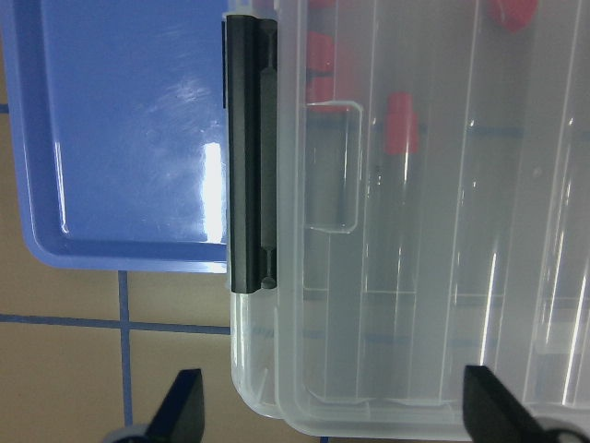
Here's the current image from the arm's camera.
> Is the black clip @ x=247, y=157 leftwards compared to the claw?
yes
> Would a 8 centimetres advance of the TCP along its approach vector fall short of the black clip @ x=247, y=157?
yes
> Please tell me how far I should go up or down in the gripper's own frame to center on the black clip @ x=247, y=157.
up: 8.6 centimetres
